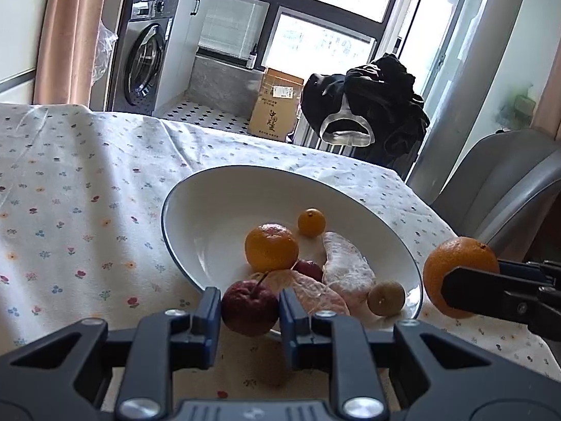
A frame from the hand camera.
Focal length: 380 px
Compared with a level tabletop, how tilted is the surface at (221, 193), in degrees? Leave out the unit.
38
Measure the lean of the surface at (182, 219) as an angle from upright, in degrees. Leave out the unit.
49
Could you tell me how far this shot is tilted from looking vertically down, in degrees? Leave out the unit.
61
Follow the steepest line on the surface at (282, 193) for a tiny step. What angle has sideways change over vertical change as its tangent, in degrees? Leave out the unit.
51
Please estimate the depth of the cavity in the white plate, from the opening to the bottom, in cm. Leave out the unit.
3
